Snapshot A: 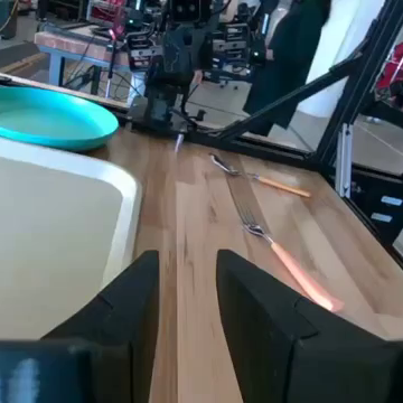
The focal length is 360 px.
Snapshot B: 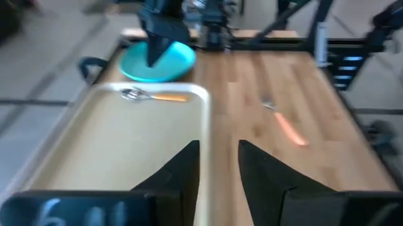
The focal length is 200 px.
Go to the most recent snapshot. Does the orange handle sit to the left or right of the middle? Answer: Right.
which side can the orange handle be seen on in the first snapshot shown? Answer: Right.
